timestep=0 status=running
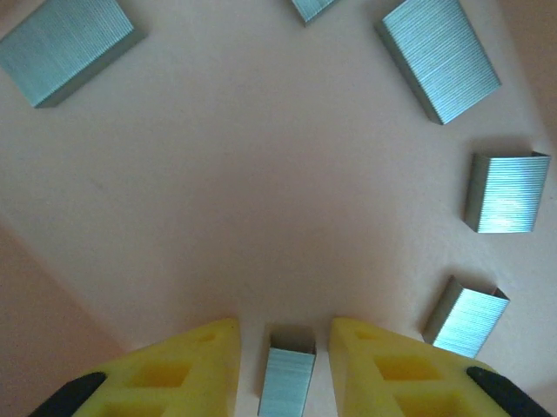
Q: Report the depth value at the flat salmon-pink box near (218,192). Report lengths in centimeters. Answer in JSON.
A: {"estimate_cm": 7.8}
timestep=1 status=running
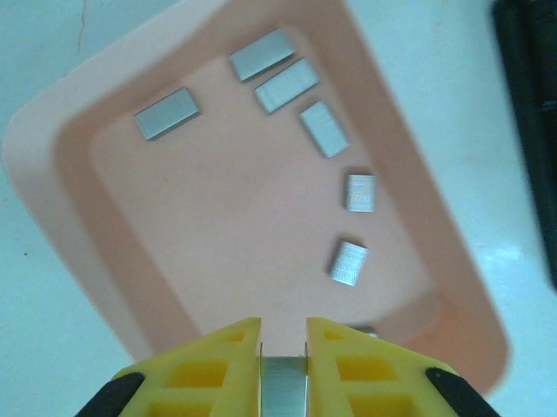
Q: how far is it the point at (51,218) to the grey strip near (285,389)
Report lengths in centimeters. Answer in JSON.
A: {"estimate_cm": 10.4}
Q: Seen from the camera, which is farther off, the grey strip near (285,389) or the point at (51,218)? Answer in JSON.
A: {"estimate": "point at (51,218)"}
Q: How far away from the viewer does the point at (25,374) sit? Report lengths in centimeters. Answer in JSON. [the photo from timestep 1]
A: {"estimate_cm": 18.2}
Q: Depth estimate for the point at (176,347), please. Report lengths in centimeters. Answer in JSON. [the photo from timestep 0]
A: {"estimate_cm": 7.4}
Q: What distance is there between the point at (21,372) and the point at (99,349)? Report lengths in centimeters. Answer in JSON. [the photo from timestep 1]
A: {"estimate_cm": 4.5}
